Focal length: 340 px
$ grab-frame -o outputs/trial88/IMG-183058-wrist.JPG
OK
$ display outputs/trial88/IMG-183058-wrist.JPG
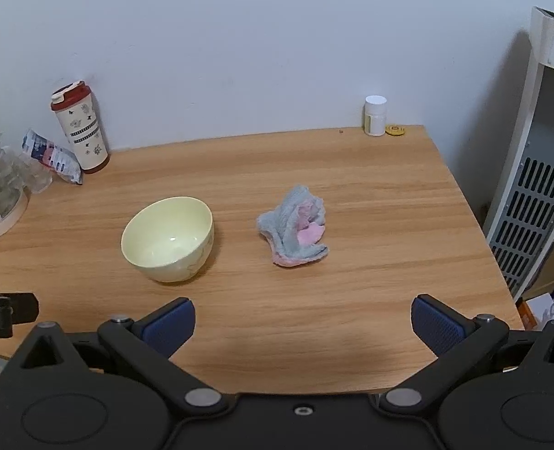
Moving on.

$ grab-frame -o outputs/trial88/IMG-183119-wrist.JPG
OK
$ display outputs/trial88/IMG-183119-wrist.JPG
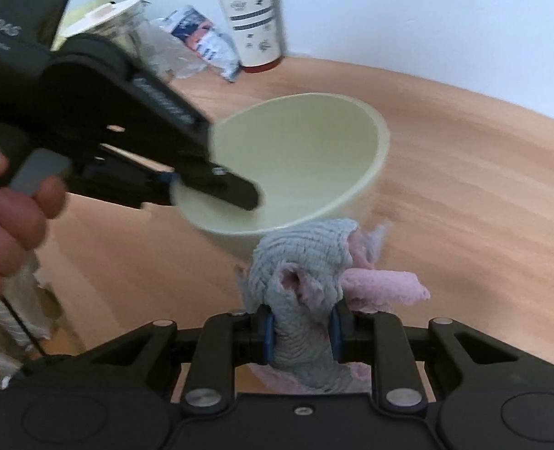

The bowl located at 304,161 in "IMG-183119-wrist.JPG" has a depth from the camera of 23 cm.
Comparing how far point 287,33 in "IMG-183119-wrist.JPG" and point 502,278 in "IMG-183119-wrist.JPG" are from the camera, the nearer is point 502,278 in "IMG-183119-wrist.JPG".
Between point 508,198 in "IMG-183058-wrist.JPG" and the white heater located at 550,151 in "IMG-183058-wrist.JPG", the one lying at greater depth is point 508,198 in "IMG-183058-wrist.JPG".
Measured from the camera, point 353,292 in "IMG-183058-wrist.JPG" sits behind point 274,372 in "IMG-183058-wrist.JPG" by 6 cm.
